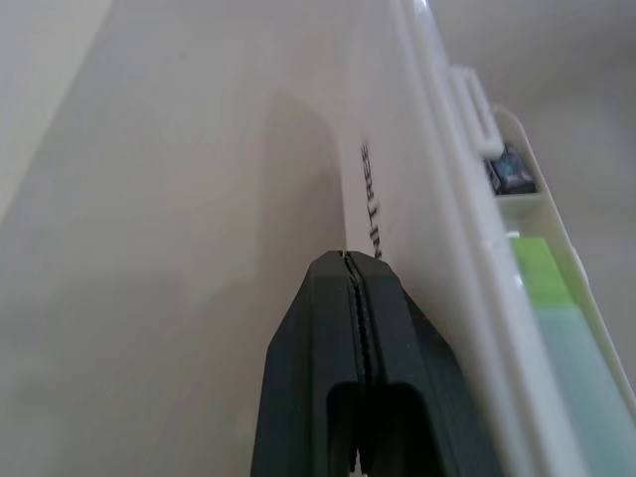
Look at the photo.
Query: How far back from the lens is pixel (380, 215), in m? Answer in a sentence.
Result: The distance from the camera to pixel (380, 215) is 0.111 m.
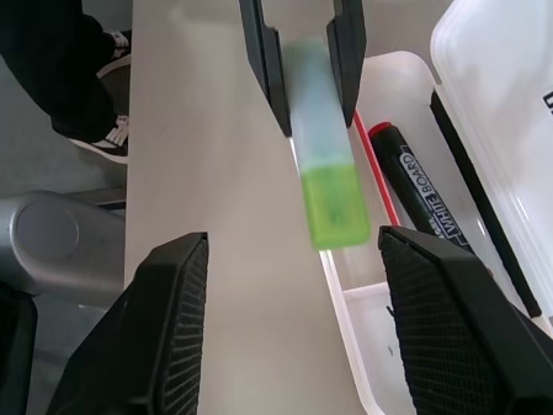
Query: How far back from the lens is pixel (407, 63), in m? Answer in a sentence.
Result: The distance from the camera to pixel (407, 63) is 0.286 m.
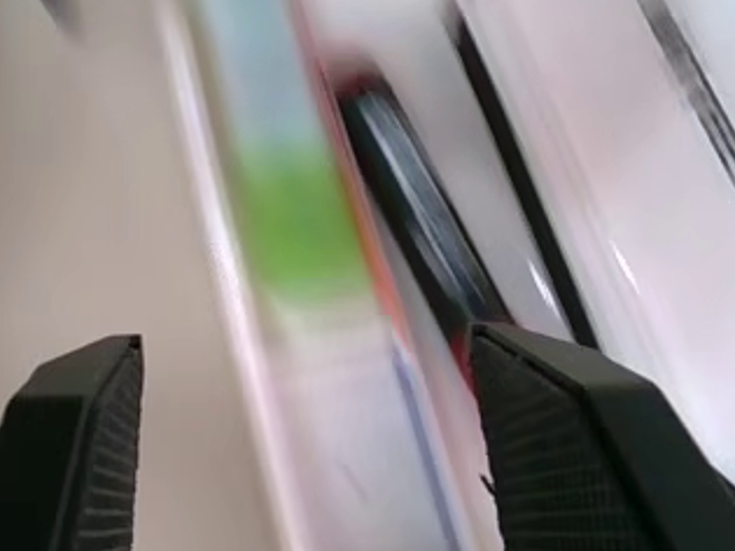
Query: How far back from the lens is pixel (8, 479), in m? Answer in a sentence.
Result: The distance from the camera to pixel (8, 479) is 0.068 m.
